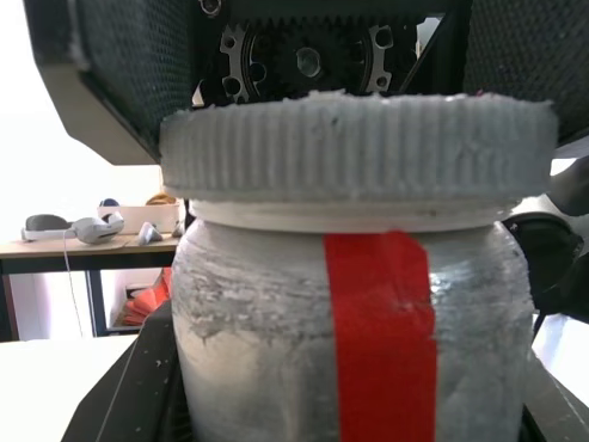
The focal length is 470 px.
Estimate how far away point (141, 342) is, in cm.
7.4
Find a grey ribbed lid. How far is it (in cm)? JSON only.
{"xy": [363, 141], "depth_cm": 5.3}
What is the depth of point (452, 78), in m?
0.10
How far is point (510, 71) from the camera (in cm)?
7.5
